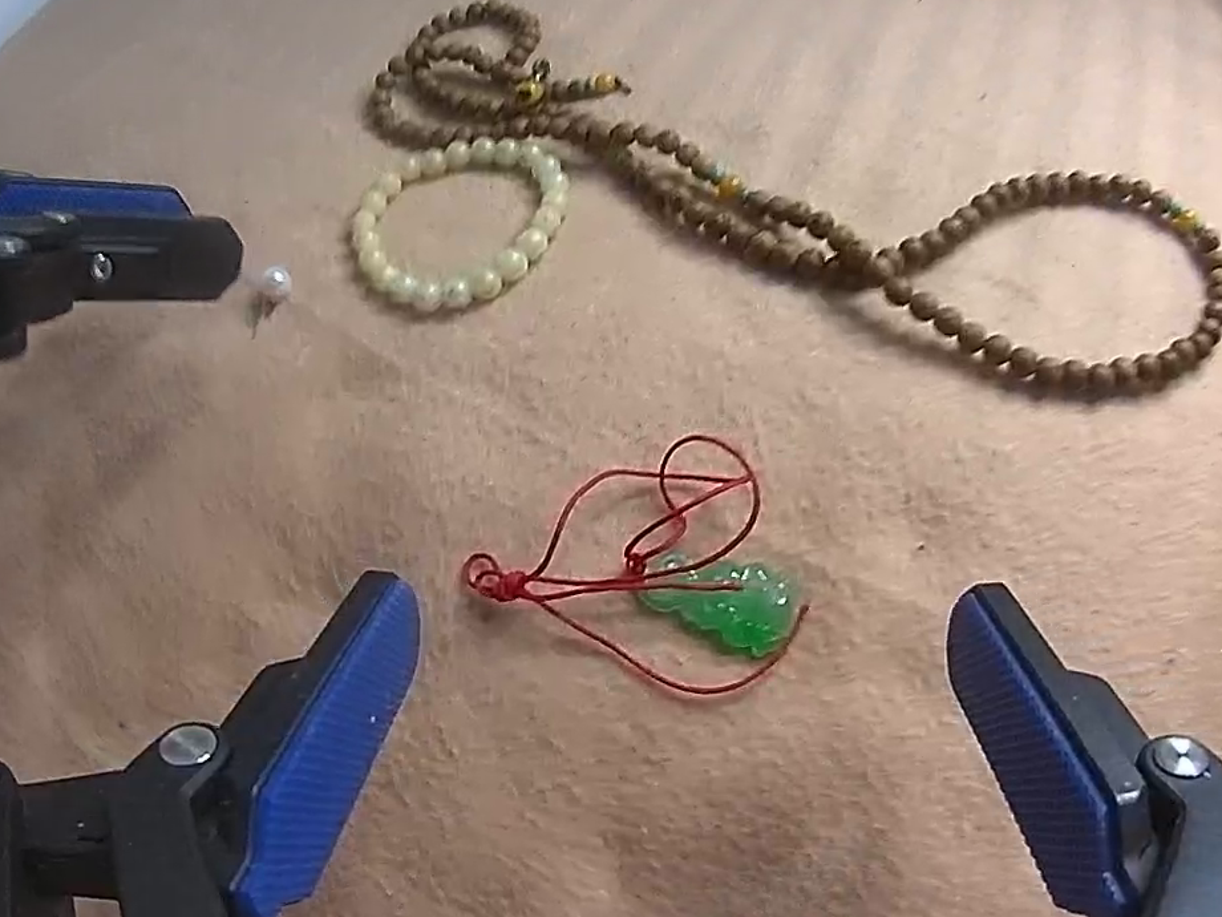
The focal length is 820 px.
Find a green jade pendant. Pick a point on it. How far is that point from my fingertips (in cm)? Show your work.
Where the fingertips would meet: pixel (682, 587), depth ~ 12.9 cm
Green jade pendant: pixel (745, 604), depth ~ 14.9 cm
Ahead = object depth - fingertip depth = 14.9 - 12.9 = 2.0 cm
Right of the fingertips ~ 1.2 cm
Down from the fingertips ~ 0.9 cm
Distance = sqrt(ahead**2 + right**2 + down**2) = sqrt(2.0**2 + 1.2**2 + 0.9**2) = 2.5 cm
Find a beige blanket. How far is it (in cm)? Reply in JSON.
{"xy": [605, 916], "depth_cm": 12.1}
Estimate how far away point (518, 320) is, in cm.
19.0
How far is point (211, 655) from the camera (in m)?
0.152
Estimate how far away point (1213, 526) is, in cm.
14.6
